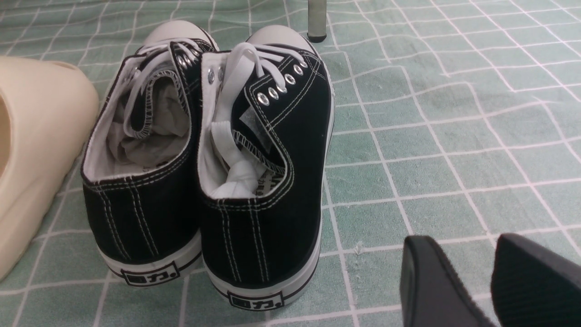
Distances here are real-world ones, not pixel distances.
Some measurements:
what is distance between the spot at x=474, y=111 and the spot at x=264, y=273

9.7in

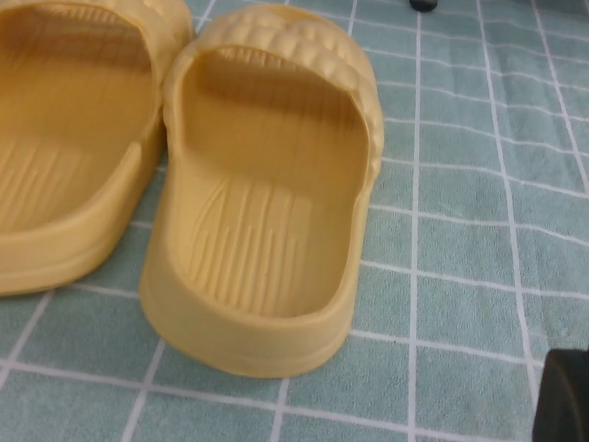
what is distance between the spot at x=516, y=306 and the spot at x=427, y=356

2.1in

